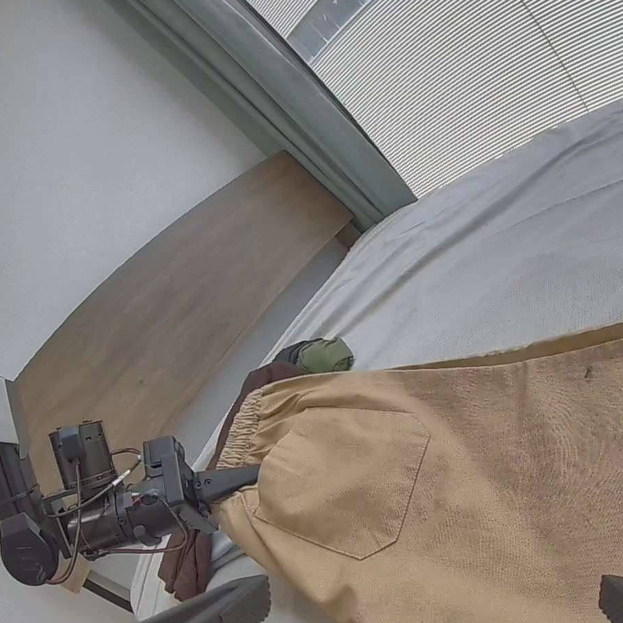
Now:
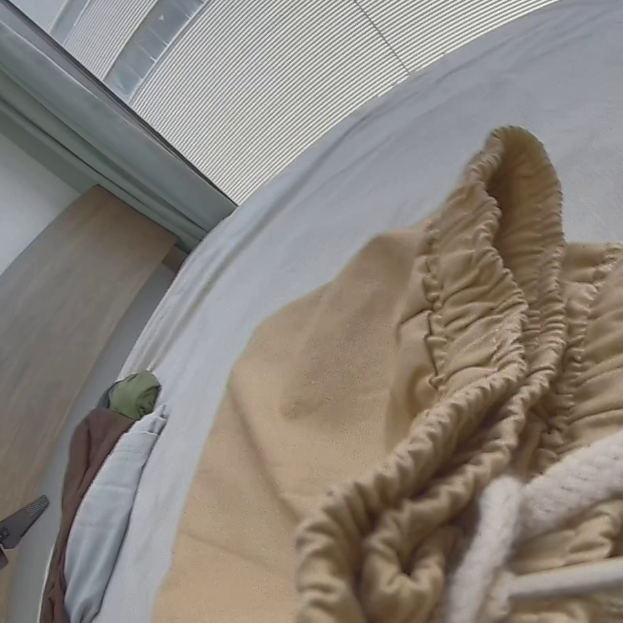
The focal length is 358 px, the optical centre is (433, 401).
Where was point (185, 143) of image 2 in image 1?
[376, 127]
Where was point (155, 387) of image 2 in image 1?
[350, 357]
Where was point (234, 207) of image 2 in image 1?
[413, 199]
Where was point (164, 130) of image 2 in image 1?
[357, 112]
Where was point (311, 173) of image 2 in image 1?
[526, 188]
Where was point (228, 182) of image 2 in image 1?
[408, 174]
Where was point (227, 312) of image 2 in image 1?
[446, 309]
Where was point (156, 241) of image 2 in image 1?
[333, 214]
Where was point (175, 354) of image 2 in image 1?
[370, 329]
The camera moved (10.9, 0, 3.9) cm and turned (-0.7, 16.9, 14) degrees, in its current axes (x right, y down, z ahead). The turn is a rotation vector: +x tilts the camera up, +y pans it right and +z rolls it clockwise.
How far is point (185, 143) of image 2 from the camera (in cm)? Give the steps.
In image 1: (376, 127)
Lens distortion: too large to triangulate
Depth ~ 89.6 cm
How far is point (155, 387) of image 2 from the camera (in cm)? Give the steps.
In image 1: (350, 357)
Lens distortion: too large to triangulate
Depth ~ 43.8 cm
